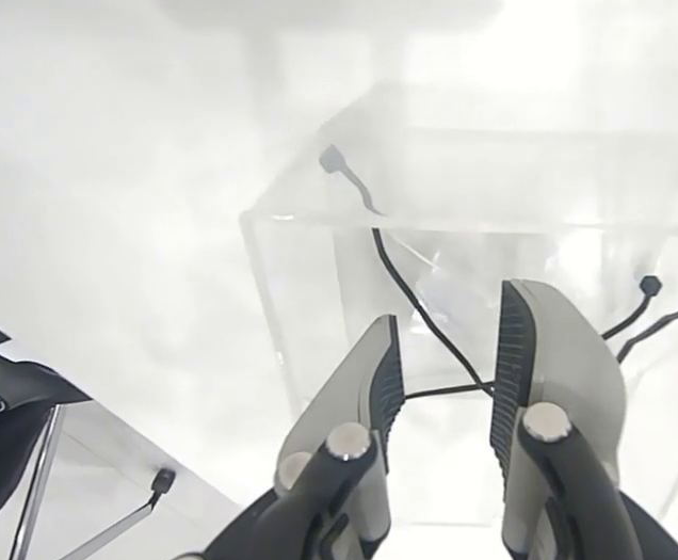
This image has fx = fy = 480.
A string stretched from point column 280, row 345 to point column 385, row 44 would measure 3.9 in.
A string stretched from point column 16, row 85 to point column 611, row 383 would measure 6.0 in.
A string stretched from point column 618, row 265 to point column 453, row 416 would measure 3.3 in.
The camera's distance to point column 618, row 265 comes out to 4.7 in.
In this image, the depth of point column 385, row 44 is roughly 4.2 in.
Between point column 611, row 383 and point column 453, row 416, the one that comes first in depth is point column 611, row 383.
The estimated depth of point column 16, row 85 from the camera is 5.4 in.
The range offset of point column 280, row 345 beyond point column 51, row 47 is 1.6 in.
